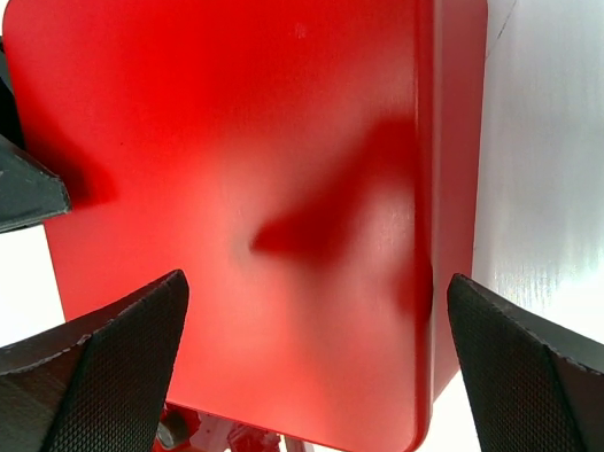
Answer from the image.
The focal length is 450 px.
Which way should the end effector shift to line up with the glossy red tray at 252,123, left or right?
left

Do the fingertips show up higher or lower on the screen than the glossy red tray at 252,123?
lower

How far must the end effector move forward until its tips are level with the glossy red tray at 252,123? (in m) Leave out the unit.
0.040

